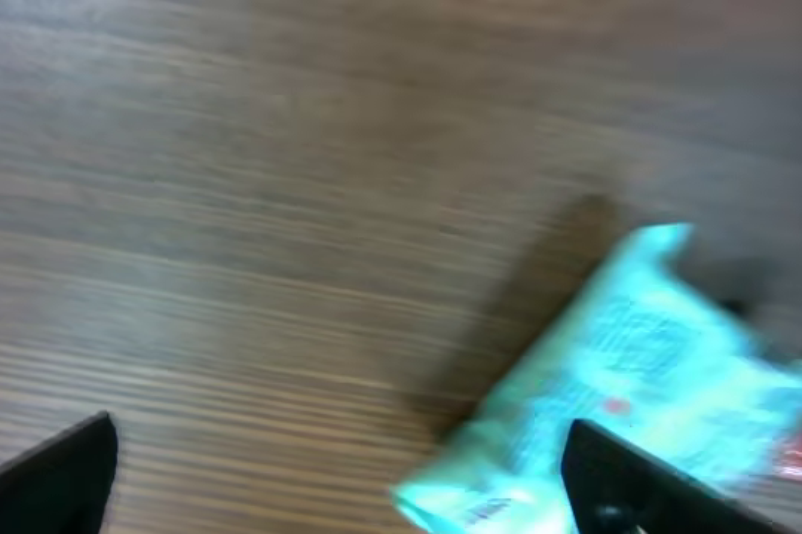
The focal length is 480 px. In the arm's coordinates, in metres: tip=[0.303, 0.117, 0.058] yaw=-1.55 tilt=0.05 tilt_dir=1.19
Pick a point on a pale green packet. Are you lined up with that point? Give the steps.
Pale green packet: pixel (643, 364)
Where the gripper would land: (350, 288)
Error right in the picture ≈ 0.086 m
Error up in the picture ≈ -0.011 m
Picture right, in the arm's axes = (cos(yaw), sin(yaw)) = (cos(-1.55), sin(-1.55)) = (0.021, -1.000)
Picture up, in the arm's axes = (-sin(yaw), cos(yaw)) = (1.000, 0.021)
Move = error right · picture right + error up · picture up = 0.086 · (0.021, -1.000) + (-0.011) · (1.000, 0.021) = (-0.009, -0.086) m
Goal = tip + move = (0.303, 0.117) + (-0.009, -0.086) = (0.294, 0.031) m
Length of the move = √((-0.009)² + (-0.086)²) = 0.086 m
Lined up (within 0.02 m)? 0.086 ≥ 0.02, so no
